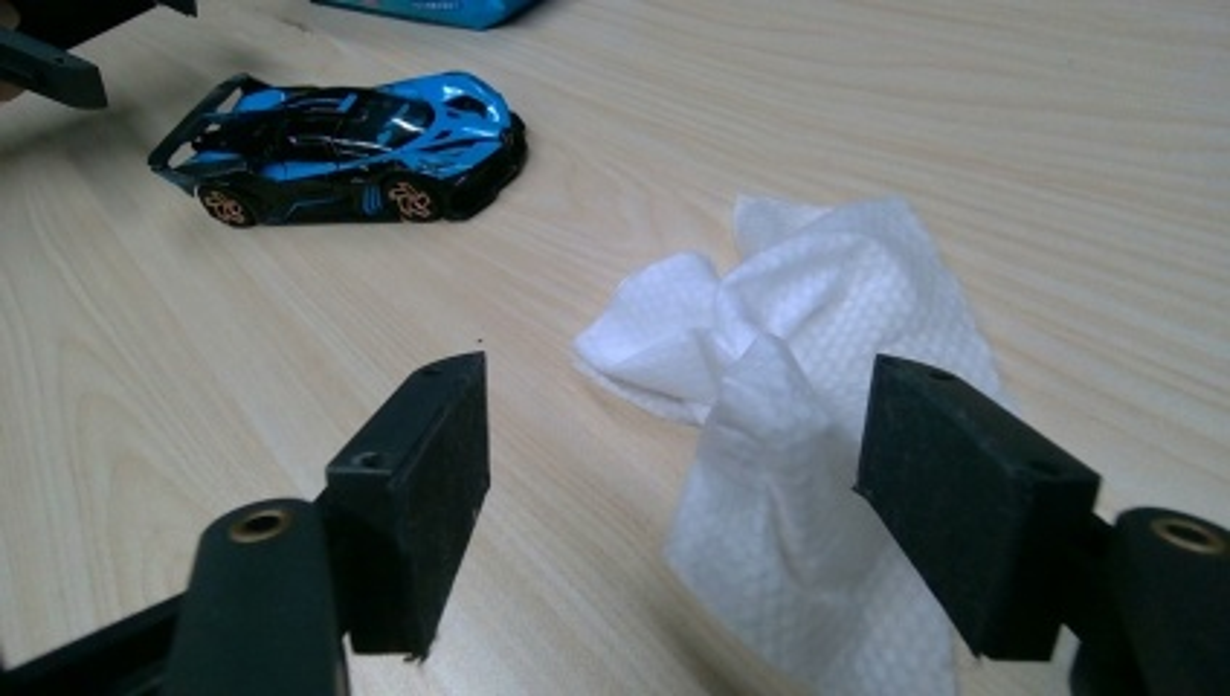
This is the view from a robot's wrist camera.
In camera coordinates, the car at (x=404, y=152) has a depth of 23 cm.
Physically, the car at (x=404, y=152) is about 15 cm in length.
